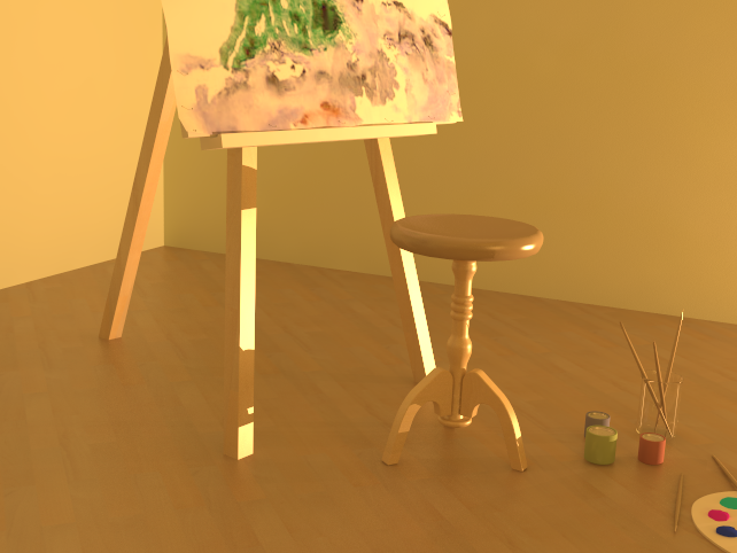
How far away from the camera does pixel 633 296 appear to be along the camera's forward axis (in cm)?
387

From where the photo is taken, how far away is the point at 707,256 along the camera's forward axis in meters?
3.72

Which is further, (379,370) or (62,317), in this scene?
(62,317)

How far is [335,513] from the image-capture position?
2093mm

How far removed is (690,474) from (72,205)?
8.93 ft

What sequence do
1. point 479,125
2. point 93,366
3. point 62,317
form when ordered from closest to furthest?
1. point 93,366
2. point 62,317
3. point 479,125

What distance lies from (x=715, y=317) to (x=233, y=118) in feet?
7.32

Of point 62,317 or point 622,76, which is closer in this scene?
point 62,317

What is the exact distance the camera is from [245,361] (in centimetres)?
236

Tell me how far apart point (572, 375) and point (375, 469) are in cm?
96

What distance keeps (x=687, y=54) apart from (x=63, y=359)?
237 cm

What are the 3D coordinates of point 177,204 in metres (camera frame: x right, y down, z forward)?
(-0.87, -0.33, 4.65)

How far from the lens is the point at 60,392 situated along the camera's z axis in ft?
8.97

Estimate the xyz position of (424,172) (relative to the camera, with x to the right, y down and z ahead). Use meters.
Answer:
(0.23, -0.42, 4.12)

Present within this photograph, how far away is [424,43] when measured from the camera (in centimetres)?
282

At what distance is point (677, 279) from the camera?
149 inches

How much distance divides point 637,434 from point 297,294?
1.66 m

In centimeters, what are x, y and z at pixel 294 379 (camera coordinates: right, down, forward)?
(-21, 29, 292)

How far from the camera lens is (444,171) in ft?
13.4

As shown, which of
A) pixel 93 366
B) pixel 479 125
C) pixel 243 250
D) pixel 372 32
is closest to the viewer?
pixel 243 250

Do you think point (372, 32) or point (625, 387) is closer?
point (372, 32)

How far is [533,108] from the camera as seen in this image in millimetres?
3891

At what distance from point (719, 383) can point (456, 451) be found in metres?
1.03
